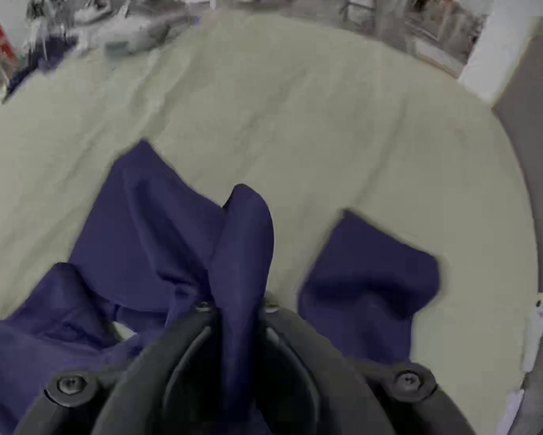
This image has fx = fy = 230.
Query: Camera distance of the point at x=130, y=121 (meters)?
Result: 0.274 m.
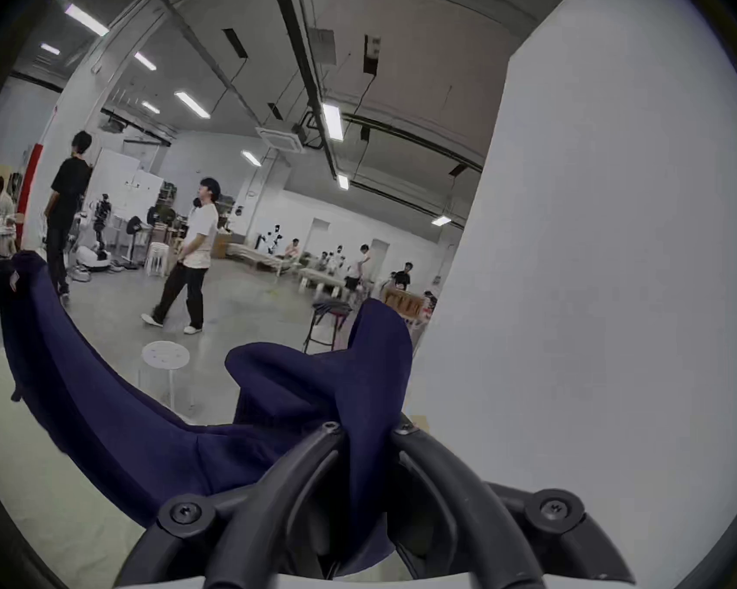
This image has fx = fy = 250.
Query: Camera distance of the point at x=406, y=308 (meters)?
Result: 4.134 m.
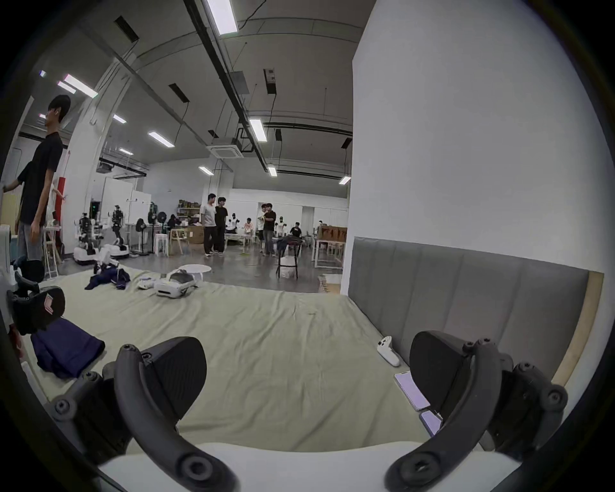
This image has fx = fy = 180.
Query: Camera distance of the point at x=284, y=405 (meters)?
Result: 0.299 m.
